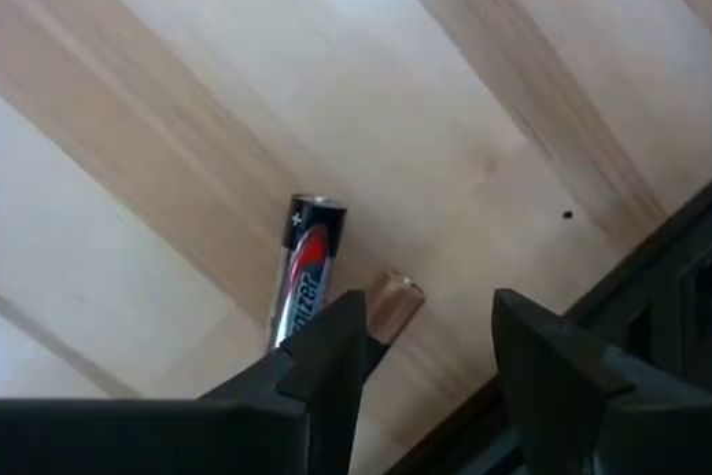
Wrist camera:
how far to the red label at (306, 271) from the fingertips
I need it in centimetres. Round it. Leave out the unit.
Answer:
3
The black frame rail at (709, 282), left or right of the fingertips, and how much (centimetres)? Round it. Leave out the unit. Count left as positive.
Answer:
-7
